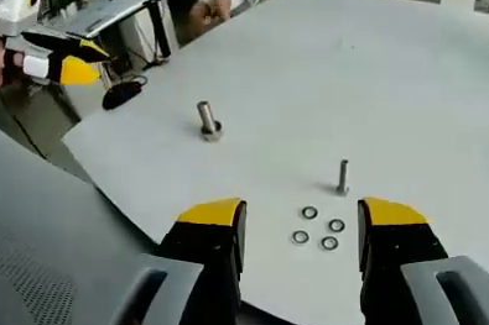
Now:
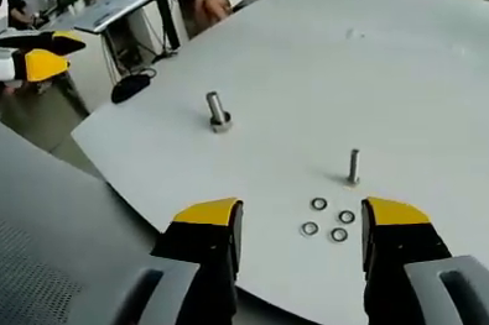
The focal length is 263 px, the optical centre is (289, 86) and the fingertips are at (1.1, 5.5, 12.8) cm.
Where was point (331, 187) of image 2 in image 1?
[321, 196]
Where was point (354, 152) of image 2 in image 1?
[344, 163]
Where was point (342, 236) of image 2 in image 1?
[333, 244]
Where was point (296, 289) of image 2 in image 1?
[289, 297]
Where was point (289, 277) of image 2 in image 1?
[281, 285]
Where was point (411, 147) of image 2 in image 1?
[400, 156]
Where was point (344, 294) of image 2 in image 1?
[337, 300]
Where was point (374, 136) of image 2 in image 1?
[363, 146]
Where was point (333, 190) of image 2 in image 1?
[323, 200]
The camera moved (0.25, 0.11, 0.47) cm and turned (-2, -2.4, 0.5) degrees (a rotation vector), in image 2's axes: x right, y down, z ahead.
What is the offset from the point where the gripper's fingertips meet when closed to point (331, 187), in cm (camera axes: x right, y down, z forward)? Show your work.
In image 1: (321, 196)
Lens distortion: small
Corrected for the turn = (321, 196) rotated by (2, 2.4, -0.5) degrees = (333, 186)
Parallax in x = 333 − 331 = 2 px, too small to triangulate
Depth ≈ 30.5 cm
Right of the camera ≈ 5.1 cm
Down from the camera ≈ 12.4 cm
From the fingertips = (right, down, depth) − fingertips = (5.1, 12.4, 30.5) − (1.1, 5.5, 12.8) = (4.0, 6.9, 17.7) cm
Between the fingers? no
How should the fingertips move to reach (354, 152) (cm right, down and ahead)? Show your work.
In image 1: (344, 163)
Lens distortion: small
Corrected for the turn = (344, 163) rotated by (2, 2.4, -0.5) degrees = (356, 153)
Parallax in x = 356 − 354 = 2 px, too small to triangulate
Depth ≈ 27.1 cm
Right of the camera ≈ 7.0 cm
Down from the camera ≈ 7.1 cm
From the fingertips = (right, down, depth) − fingertips = (7.0, 7.1, 27.1) − (1.1, 5.5, 12.8) = (5.9, 1.6, 14.3) cm
Between the fingers? no
